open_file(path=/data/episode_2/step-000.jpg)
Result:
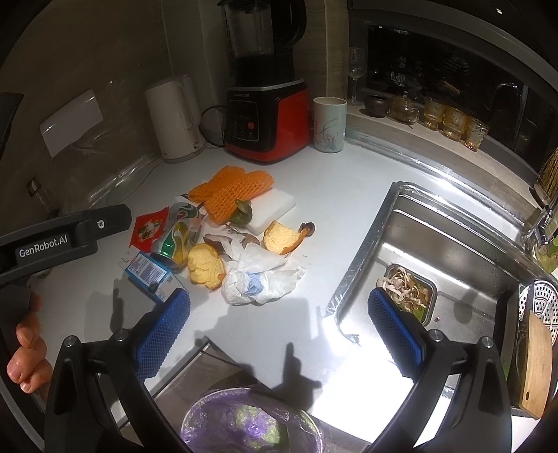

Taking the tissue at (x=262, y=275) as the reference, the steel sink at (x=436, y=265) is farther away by 19.8 centimetres.
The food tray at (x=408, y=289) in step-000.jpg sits 46.4 centimetres from the camera.
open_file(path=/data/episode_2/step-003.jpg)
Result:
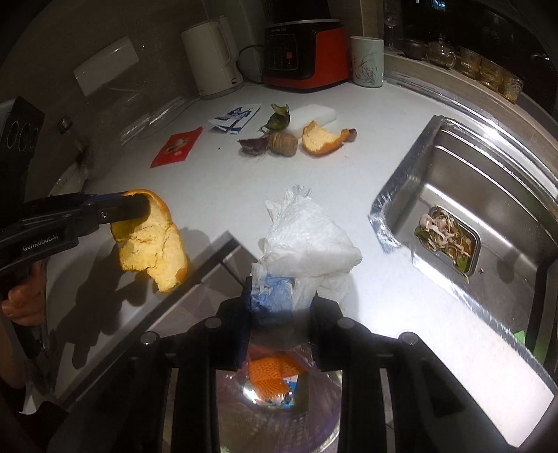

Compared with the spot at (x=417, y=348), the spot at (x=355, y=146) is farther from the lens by 23.3 centimetres.
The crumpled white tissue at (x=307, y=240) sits 11.0 centimetres from the camera.
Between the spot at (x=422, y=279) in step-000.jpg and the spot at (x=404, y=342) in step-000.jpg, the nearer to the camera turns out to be the spot at (x=404, y=342) in step-000.jpg.
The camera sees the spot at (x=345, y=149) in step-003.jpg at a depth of 28.9 centimetres.
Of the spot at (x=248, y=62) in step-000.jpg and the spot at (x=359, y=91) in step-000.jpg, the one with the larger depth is the spot at (x=359, y=91) in step-000.jpg.
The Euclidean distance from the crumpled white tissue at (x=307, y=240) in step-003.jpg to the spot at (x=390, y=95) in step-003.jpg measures 50.8 centimetres.
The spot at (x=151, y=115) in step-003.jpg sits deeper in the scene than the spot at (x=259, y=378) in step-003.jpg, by 14.2 centimetres.
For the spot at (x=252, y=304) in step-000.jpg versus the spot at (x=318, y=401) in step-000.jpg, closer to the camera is the spot at (x=318, y=401) in step-000.jpg.
